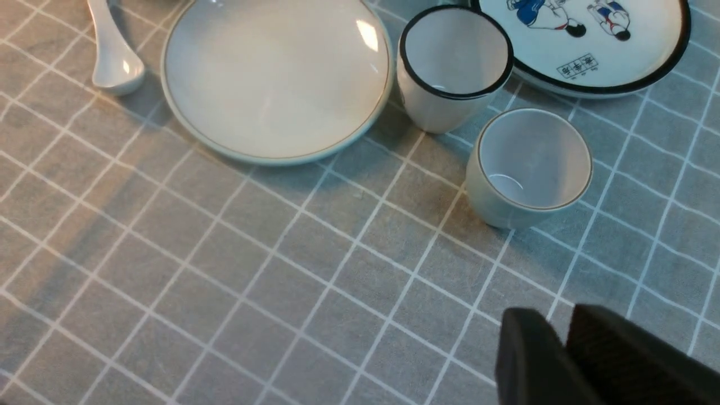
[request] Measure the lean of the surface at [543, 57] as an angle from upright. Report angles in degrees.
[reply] 88 deg
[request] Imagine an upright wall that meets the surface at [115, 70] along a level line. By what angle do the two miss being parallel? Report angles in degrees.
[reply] 87 deg
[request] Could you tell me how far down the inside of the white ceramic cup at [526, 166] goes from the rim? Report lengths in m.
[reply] 0.07 metres
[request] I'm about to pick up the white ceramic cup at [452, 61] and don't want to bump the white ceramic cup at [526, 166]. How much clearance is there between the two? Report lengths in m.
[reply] 0.01 metres
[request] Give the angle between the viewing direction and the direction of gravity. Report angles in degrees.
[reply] 20 deg
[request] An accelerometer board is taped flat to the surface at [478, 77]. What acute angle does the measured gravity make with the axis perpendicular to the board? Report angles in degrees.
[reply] 53 deg
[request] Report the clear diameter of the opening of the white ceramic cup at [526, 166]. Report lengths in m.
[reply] 0.07 metres
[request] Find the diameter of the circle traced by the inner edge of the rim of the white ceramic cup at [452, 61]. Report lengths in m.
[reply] 0.07 metres
